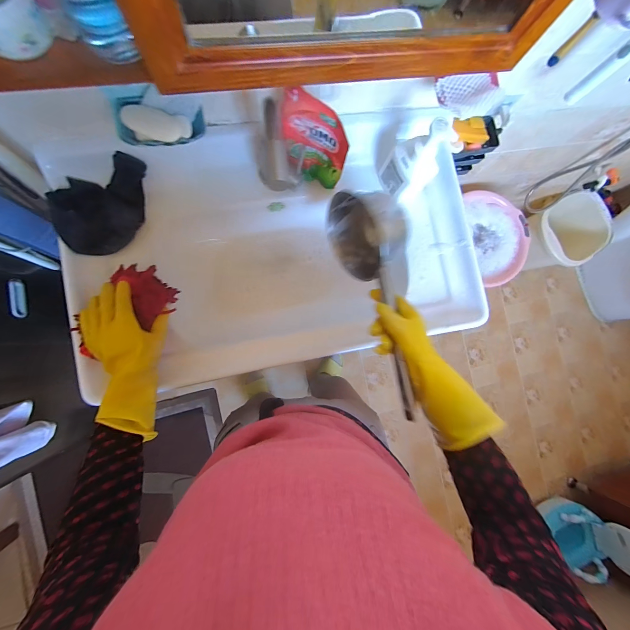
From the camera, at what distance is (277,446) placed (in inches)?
12.56

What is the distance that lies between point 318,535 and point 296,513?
2.5cm

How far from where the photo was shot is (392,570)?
0.648 feet

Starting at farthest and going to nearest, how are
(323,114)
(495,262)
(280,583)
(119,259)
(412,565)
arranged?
(495,262) > (119,259) > (323,114) > (412,565) > (280,583)

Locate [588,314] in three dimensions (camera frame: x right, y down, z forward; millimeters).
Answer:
(1425, -4, 1462)

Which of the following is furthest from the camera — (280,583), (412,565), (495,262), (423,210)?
(495,262)

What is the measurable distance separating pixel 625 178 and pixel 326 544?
161.1 centimetres

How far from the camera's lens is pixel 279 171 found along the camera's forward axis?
0.37 metres

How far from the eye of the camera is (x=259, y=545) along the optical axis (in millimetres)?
206

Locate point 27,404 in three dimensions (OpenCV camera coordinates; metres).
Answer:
(-0.632, 0.196, 0.618)

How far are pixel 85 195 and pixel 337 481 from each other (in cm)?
61.7

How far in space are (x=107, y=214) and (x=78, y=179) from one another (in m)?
0.08

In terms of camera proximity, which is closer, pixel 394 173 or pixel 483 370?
pixel 394 173

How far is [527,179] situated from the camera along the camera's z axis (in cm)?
105.0

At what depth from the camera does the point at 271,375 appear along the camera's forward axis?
4.266 feet

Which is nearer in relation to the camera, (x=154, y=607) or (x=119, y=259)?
(x=154, y=607)

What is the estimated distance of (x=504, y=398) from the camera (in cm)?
139.9

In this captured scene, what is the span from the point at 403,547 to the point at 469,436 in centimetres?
21.5

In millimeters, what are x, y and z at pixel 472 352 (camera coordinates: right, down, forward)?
(817, 194, 1462)

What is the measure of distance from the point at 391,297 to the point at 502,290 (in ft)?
4.37

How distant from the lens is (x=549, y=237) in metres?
1.18

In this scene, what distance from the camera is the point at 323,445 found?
31.8 cm

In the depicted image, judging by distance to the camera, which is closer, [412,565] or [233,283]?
[412,565]
